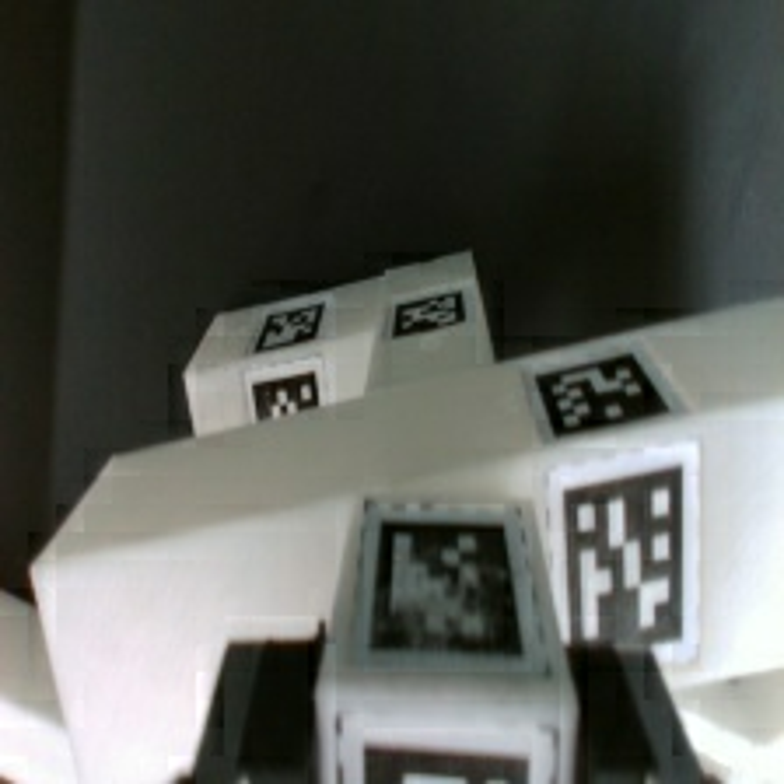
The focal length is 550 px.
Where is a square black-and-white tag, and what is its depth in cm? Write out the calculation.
Location: (624, 530)
Opposite edges: (558, 553), (698, 553)
Span in the image = 698 − 558 = 140 px
Physical span ≈ 2.4 cm
Distance from the camera = focal length × physical span / span in the image = 550 × 2.4 / 140 = 9.4 cm
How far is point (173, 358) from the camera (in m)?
0.202
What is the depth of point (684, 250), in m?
0.186
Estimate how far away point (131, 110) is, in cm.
18.6
